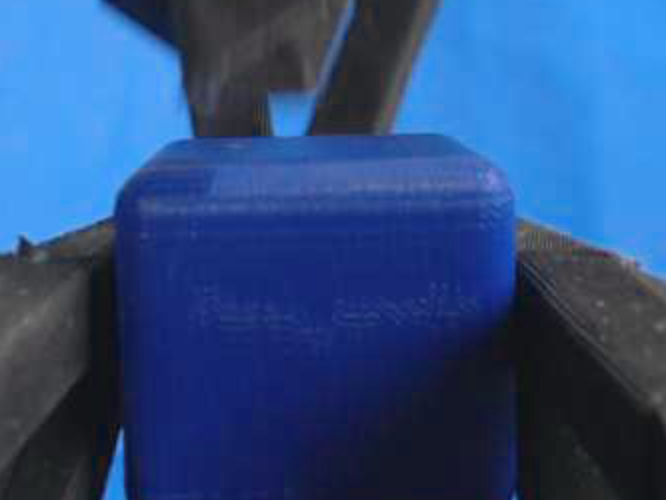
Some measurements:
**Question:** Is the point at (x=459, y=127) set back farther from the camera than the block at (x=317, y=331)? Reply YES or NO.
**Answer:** YES

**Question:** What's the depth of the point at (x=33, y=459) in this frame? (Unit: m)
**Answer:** 0.135 metres

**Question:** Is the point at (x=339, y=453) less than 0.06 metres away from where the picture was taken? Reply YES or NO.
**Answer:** NO

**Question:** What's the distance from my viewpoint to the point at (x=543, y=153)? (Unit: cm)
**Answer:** 52.4 centimetres

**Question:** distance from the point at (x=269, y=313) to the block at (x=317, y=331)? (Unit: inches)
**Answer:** 0.2 inches

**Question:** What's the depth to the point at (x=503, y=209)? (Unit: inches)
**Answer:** 5.6 inches

